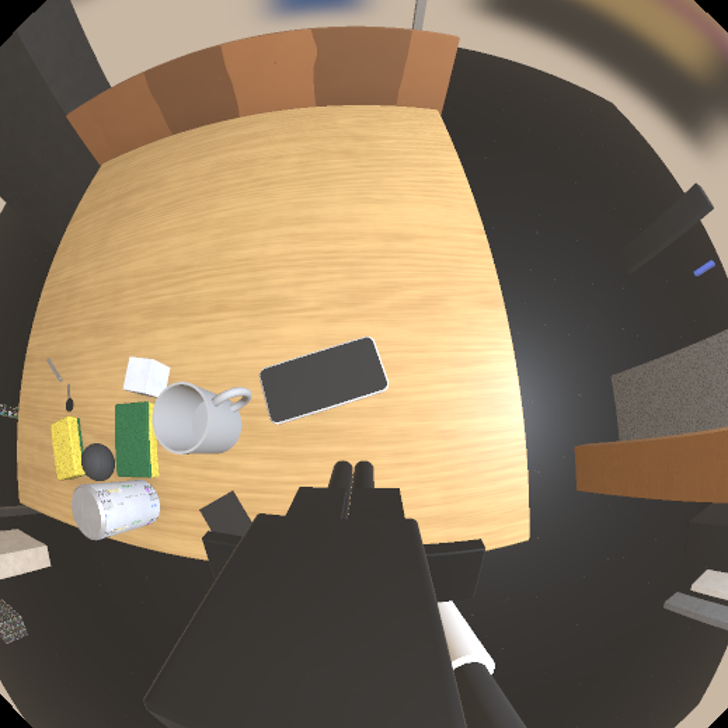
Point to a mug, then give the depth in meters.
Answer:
[190,418], 0.354 meters

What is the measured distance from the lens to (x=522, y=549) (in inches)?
37.91

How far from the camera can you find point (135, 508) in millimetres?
272

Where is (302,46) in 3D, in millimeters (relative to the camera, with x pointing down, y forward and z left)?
(-672, 388, 135)

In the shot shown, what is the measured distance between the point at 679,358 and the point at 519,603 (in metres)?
1.201

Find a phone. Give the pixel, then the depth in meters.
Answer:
(323, 380), 0.375 meters

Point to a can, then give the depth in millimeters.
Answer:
[114,507], 237 millimeters

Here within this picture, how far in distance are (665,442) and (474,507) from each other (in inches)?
32.27

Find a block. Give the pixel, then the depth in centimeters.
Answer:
(146, 376), 33.1 centimeters

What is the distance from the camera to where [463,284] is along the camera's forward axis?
16.79 inches

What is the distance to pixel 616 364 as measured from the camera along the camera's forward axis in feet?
3.885

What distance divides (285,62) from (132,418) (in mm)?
754

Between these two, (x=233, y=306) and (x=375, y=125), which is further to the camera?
(x=375, y=125)

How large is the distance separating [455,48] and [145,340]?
2.759 feet

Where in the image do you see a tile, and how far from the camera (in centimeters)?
[226,515], 33.1 centimeters

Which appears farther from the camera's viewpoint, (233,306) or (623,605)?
(623,605)

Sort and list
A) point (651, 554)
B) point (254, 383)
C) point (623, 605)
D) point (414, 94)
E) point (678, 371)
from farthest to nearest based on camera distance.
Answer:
point (651, 554)
point (623, 605)
point (678, 371)
point (414, 94)
point (254, 383)

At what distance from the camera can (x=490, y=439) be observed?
0.368 m

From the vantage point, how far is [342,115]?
1.783 ft

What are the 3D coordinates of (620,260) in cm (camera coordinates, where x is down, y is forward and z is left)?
(-66.0, 135.5, -159.4)

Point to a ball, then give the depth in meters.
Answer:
(97, 462), 0.295 meters

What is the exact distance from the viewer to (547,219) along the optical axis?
140.2 cm

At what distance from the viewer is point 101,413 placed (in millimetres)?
359
